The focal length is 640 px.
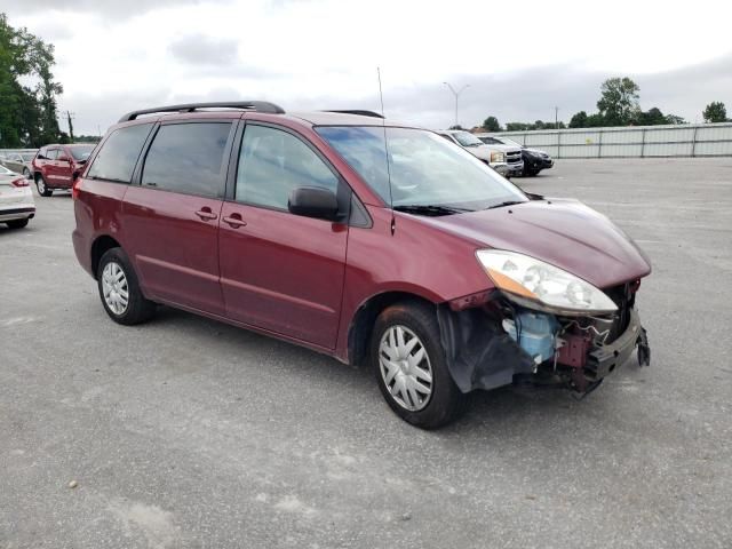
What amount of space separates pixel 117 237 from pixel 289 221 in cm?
219

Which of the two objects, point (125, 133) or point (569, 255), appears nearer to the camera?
point (569, 255)

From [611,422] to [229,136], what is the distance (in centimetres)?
311

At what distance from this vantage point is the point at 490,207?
13.1 feet

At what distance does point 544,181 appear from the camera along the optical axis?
72.4 ft

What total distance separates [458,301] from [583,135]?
4544 cm

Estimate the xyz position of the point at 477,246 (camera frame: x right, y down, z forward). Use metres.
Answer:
(0.57, -0.14, 3.26)

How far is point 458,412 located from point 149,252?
2.95 m

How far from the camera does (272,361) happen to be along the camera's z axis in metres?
4.64

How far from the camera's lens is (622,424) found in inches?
138

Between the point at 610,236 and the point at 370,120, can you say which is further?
the point at 370,120

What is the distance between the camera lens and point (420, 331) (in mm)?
3361

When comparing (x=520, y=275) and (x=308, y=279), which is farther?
(x=308, y=279)

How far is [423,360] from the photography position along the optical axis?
3416 millimetres

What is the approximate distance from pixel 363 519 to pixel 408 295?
1.24 meters

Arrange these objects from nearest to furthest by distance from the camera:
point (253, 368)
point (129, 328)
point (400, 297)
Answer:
1. point (400, 297)
2. point (253, 368)
3. point (129, 328)

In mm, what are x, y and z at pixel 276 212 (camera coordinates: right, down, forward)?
(-581, -403, 4117)

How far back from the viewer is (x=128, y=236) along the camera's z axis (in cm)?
531

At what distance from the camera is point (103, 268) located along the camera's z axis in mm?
5703

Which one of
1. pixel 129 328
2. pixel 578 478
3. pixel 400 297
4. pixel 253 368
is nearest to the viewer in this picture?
pixel 578 478

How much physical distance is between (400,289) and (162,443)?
5.05 feet

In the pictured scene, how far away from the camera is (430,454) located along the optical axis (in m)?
3.28

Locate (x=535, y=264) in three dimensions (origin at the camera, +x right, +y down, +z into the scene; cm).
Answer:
(85, -5, 318)
